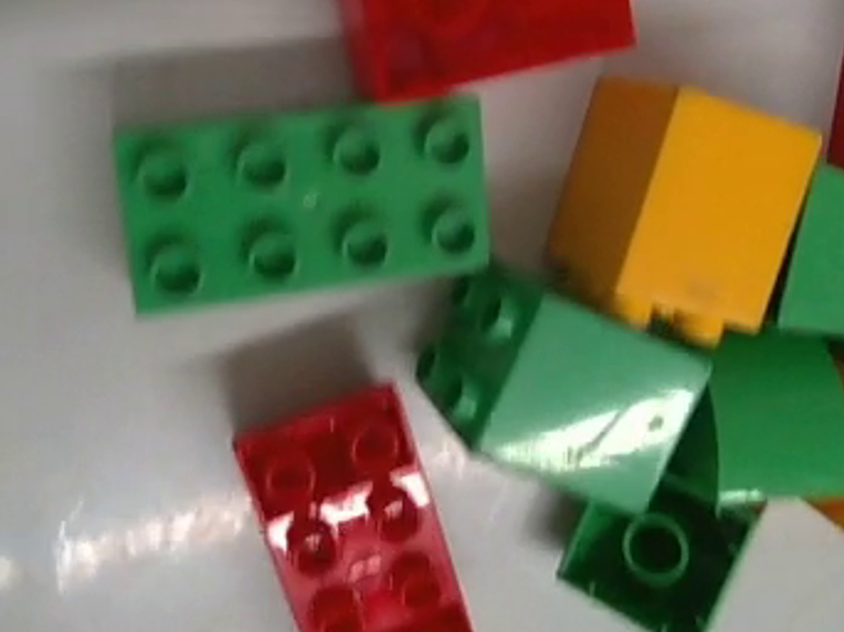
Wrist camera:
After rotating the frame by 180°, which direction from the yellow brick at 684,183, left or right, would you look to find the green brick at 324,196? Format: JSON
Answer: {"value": "right"}
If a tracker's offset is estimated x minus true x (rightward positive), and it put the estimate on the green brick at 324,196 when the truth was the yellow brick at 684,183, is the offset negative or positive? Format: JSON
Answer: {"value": "negative"}
